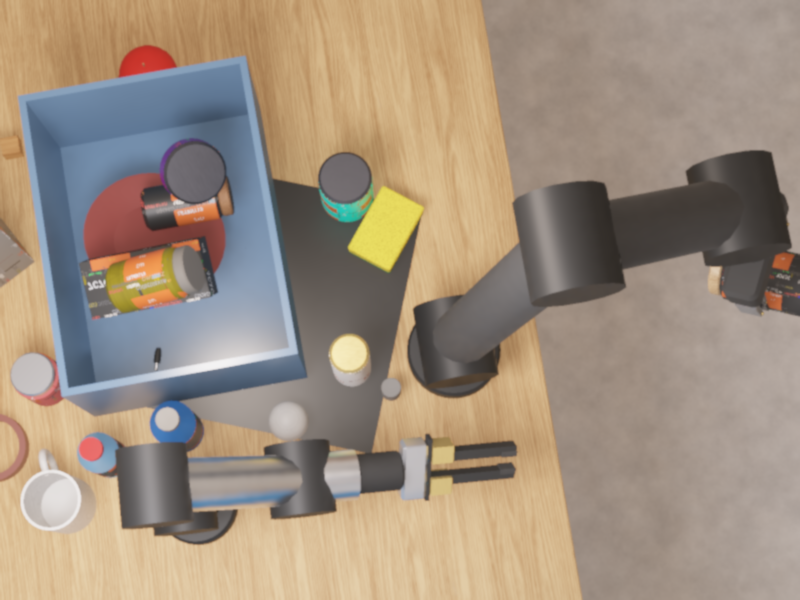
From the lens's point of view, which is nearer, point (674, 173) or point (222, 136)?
point (222, 136)

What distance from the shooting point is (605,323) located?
9.898ft

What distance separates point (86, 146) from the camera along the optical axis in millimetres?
2302

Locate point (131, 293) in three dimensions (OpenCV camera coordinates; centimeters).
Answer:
(-34.1, -0.8, 204.4)

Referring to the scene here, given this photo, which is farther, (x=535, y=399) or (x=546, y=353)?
(x=546, y=353)

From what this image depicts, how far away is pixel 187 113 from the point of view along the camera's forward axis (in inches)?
88.82

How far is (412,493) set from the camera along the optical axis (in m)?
2.04

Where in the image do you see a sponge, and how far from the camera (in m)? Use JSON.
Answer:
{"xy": [386, 229], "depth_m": 2.254}

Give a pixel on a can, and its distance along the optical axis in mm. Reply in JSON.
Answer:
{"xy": [350, 359], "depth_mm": 2112}

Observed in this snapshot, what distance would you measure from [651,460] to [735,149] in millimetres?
621

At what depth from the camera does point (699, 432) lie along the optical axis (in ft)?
9.77

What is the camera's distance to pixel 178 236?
7.305 ft

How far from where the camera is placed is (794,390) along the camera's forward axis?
117.85 inches

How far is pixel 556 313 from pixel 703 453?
1.228 feet

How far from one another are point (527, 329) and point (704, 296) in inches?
34.11

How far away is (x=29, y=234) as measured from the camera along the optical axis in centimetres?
228.2

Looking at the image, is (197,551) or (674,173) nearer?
(197,551)

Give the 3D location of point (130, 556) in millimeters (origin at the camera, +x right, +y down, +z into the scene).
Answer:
(-368, 350, 2198)

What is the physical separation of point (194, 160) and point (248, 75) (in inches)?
5.26
